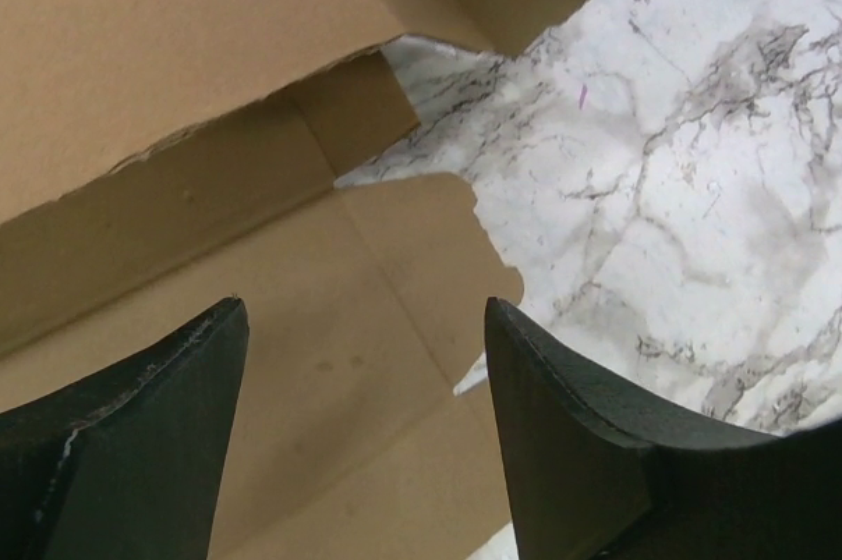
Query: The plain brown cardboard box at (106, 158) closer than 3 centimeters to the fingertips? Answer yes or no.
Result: no
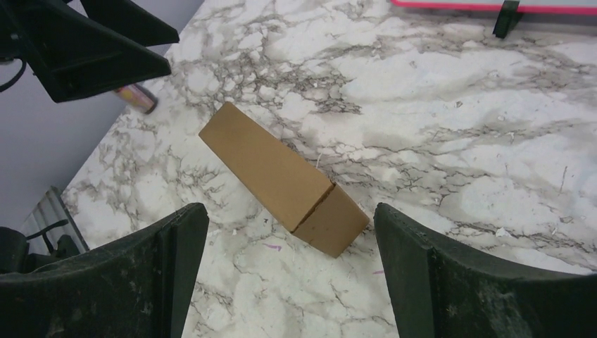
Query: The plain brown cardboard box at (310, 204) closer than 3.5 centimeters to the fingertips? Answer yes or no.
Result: no
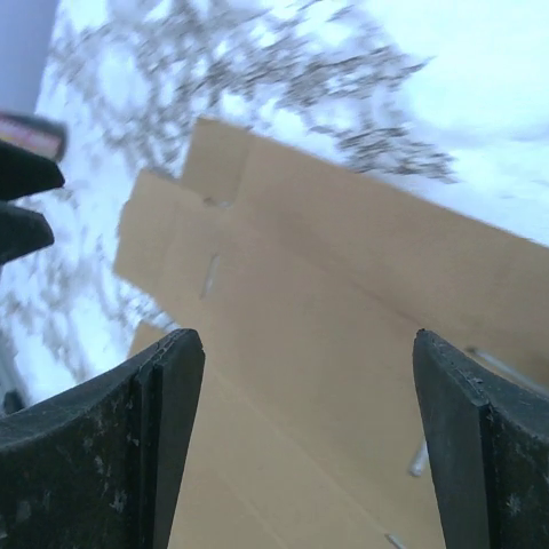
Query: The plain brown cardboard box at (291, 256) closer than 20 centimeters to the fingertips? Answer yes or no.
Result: yes
